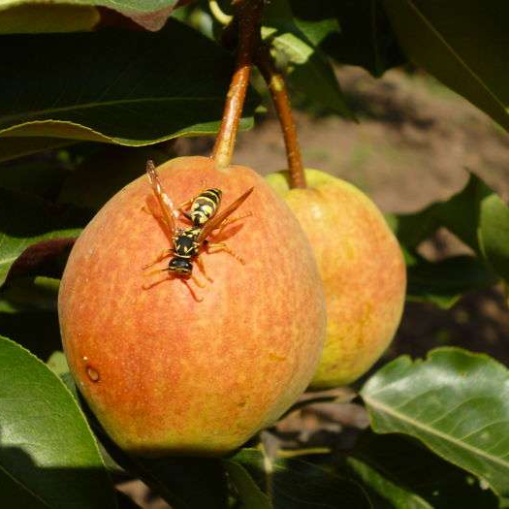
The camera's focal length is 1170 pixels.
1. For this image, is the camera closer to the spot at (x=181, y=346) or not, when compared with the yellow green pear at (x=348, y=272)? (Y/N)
Y.
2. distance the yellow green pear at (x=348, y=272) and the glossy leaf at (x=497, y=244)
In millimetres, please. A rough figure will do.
57
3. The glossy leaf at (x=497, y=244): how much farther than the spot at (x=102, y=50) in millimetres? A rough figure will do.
47
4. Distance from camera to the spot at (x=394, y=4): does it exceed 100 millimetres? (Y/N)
Y.
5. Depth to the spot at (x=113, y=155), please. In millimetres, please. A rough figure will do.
233
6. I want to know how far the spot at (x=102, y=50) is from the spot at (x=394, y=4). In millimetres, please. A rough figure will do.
58
